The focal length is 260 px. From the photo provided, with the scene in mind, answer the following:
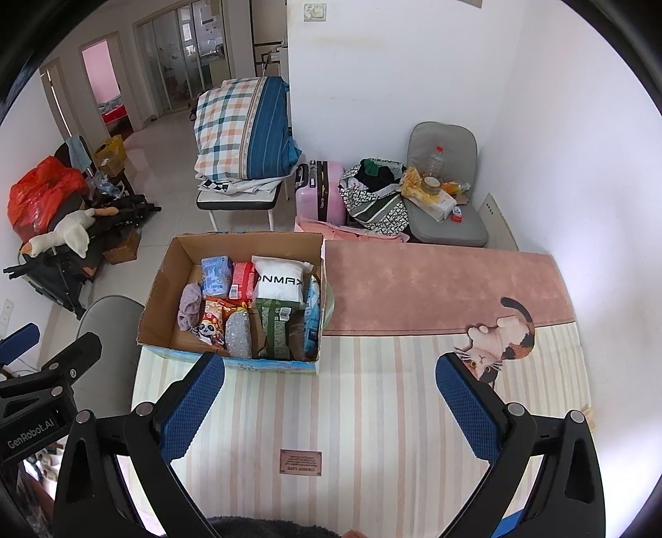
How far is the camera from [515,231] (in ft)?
2.776

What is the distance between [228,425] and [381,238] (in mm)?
949

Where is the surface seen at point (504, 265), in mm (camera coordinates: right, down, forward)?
(497, -42, 595)

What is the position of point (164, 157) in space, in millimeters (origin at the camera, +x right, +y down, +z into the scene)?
(-1838, -1389, 2183)

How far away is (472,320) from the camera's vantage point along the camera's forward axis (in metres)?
0.511

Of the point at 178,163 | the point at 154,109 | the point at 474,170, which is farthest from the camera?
the point at 154,109

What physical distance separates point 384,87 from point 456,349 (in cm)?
104.8

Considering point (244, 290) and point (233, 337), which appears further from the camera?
point (244, 290)

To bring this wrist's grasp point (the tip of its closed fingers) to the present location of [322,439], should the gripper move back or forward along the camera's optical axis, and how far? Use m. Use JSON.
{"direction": "forward", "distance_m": 0.259}

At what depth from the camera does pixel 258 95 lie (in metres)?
0.952

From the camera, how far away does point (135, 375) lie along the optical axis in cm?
44.4

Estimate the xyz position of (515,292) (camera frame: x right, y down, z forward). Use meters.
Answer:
(0.500, 0.032, 0.551)

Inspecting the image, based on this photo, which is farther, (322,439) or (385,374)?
(385,374)

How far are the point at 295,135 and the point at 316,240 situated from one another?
2.871ft

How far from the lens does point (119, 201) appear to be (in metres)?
1.349

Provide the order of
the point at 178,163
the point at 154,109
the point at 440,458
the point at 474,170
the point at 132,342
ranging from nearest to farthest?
the point at 440,458 < the point at 132,342 < the point at 474,170 < the point at 178,163 < the point at 154,109

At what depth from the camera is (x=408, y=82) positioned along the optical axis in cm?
81.4

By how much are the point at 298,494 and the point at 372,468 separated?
0.139 metres

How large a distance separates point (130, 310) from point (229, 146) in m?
0.873

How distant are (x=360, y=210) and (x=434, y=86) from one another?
2.285 ft

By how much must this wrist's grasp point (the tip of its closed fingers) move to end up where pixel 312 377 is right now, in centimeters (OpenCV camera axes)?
(-3.1, 14.2, 31.9)

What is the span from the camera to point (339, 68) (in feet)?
2.596

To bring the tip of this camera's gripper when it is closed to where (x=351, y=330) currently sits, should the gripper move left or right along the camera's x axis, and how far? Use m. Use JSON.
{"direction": "right", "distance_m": 0.045}

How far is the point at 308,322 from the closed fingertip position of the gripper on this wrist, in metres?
0.336

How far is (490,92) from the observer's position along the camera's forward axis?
0.741m

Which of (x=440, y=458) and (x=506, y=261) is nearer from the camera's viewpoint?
(x=440, y=458)

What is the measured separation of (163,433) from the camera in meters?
0.058
